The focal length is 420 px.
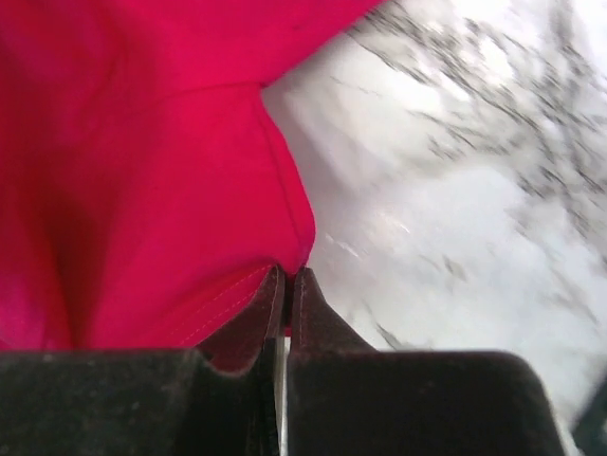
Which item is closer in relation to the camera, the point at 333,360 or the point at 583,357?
the point at 333,360

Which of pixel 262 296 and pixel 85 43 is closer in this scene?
pixel 262 296

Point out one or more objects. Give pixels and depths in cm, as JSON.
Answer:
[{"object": "stitched red hem", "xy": [226, 297], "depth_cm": 17.8}]

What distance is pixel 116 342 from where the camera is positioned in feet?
0.620

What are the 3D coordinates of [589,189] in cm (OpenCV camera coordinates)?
(11.9, -1.6, 16.8)

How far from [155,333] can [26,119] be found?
0.108 m

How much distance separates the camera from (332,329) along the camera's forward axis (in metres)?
0.089

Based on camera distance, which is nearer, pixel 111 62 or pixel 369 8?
pixel 369 8

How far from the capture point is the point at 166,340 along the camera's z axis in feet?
0.605

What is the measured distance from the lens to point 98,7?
164mm

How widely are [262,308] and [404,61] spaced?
0.113 m

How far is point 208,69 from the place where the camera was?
0.169m

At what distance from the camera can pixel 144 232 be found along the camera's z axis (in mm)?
187

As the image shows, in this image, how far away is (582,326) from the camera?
0.194 m

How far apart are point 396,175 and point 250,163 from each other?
0.063m

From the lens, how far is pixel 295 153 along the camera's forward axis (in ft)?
0.597

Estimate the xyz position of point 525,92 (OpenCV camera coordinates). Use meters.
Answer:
(0.086, -0.052, 0.157)

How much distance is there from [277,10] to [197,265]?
10.9 cm
